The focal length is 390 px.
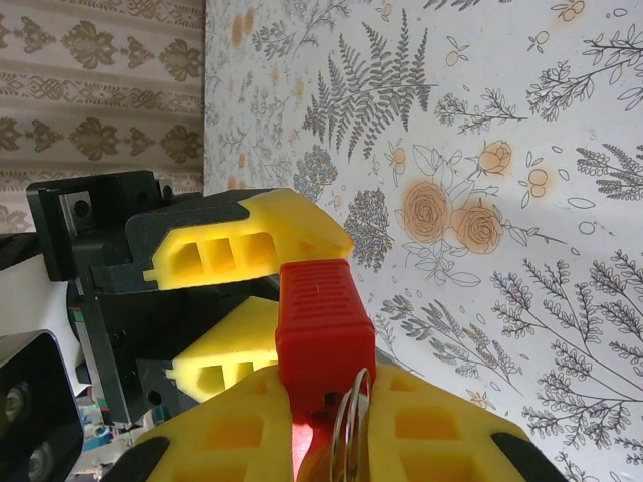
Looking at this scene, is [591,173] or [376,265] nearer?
[591,173]

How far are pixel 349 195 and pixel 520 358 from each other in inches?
6.81

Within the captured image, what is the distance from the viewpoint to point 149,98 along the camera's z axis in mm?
663

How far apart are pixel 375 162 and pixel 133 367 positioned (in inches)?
8.17

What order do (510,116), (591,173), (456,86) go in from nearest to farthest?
1. (591,173)
2. (510,116)
3. (456,86)

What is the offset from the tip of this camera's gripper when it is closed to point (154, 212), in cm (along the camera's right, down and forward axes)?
(-5.5, -4.5, 3.0)

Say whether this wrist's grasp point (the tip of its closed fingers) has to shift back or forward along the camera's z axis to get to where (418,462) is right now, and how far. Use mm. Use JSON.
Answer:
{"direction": "back", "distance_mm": 35}

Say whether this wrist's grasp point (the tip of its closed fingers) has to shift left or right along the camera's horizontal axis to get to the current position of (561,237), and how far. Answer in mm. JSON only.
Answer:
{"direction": "right", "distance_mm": 108}

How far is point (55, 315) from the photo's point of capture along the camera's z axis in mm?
140

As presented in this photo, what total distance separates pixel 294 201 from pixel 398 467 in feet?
0.309

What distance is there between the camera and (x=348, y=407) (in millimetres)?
79

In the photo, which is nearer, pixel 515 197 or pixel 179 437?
pixel 179 437

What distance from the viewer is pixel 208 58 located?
600 millimetres

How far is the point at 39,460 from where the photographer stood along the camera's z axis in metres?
0.104

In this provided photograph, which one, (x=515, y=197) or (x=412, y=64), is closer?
(x=515, y=197)

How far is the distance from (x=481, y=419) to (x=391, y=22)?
264 millimetres

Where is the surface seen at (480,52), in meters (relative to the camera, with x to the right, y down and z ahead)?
(0.083, -0.100, 0.207)

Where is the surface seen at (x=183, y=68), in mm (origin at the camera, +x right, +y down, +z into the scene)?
(-245, -299, 677)

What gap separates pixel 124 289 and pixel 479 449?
113 millimetres

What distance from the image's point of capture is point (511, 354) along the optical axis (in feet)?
0.671

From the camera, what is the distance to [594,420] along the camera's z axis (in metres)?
0.172

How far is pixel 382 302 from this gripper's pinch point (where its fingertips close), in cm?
20.2

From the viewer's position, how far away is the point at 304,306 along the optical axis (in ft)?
0.291

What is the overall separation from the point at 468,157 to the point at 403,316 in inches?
4.58

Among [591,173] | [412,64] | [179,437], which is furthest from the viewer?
[412,64]

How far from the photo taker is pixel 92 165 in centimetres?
64.5

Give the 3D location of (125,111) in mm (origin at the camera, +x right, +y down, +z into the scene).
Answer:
(-333, -215, 649)
